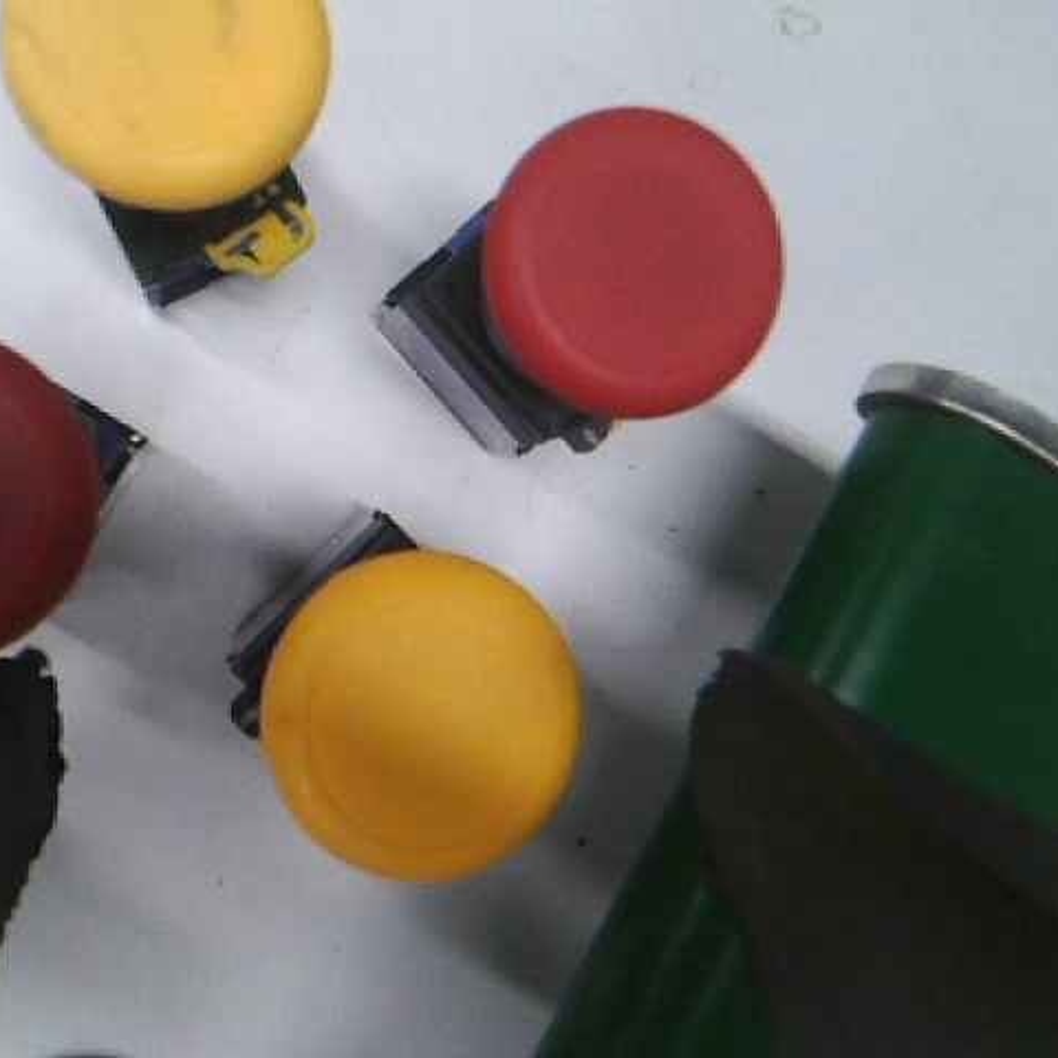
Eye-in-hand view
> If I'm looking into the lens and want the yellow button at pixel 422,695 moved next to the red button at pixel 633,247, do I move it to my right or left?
Left.
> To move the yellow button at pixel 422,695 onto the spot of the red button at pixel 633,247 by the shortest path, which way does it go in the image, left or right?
Right.
